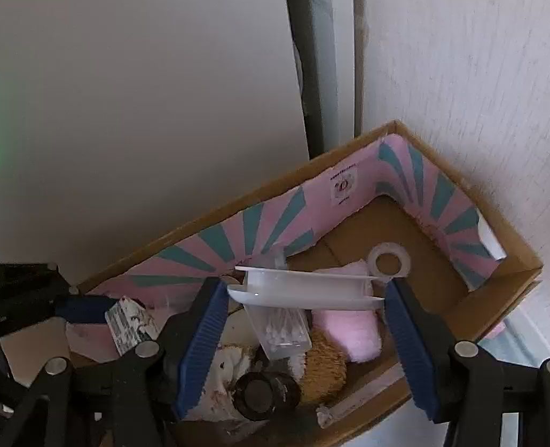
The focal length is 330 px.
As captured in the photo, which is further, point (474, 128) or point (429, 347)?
point (474, 128)

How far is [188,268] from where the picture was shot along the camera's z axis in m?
0.249

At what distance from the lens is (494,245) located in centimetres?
19.3

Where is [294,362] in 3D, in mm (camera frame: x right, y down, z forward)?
(13, 102, 225)

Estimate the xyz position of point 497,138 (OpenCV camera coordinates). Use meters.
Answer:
(0.136, -0.050, 0.163)

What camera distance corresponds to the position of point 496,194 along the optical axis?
188mm

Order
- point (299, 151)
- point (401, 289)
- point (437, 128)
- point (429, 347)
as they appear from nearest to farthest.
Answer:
point (429, 347) < point (401, 289) < point (437, 128) < point (299, 151)

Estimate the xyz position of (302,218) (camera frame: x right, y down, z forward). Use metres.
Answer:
(0.022, -0.004, 0.263)

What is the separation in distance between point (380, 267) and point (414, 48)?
18.4cm

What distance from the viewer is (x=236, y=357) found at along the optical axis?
0.226 meters

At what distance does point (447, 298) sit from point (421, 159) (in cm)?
12.7

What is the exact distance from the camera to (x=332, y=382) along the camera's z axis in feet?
0.712

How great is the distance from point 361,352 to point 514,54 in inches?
8.67

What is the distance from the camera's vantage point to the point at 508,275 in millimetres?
195

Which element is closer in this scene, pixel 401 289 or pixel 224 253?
pixel 401 289

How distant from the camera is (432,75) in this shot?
0.188 metres

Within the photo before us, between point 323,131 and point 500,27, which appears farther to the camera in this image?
point 323,131

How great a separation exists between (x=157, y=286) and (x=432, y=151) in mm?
236

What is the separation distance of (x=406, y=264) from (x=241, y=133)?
180mm

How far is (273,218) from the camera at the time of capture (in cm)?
24.7

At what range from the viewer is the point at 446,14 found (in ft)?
0.473

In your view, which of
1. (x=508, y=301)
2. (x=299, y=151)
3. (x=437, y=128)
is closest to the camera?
(x=508, y=301)

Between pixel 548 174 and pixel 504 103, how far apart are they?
4.9cm
